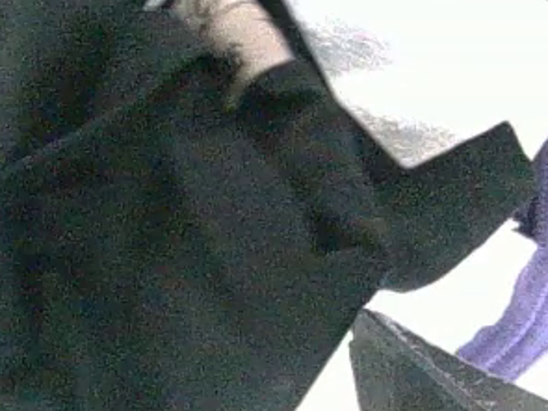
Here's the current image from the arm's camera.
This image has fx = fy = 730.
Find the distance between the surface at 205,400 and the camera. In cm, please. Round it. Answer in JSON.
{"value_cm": 19}
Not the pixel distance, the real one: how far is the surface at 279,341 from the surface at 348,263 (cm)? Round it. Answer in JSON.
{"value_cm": 3}
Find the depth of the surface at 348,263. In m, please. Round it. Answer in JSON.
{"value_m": 0.19}
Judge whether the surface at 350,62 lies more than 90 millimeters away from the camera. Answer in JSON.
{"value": true}
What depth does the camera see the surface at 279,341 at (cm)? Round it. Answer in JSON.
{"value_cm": 19}
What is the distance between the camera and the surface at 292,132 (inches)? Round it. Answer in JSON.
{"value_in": 8}
